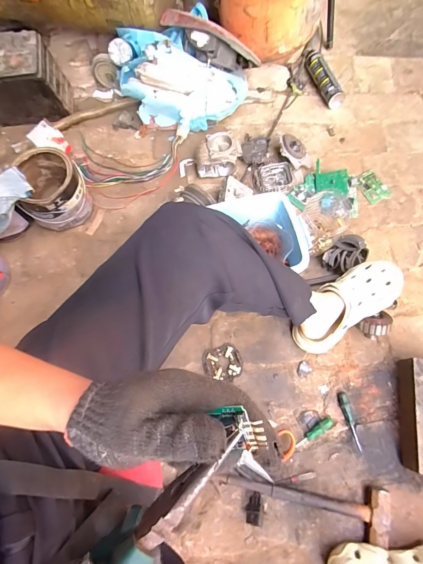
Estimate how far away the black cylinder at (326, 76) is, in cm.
97.8
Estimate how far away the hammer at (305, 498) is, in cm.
63.4
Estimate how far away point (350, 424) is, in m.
0.680
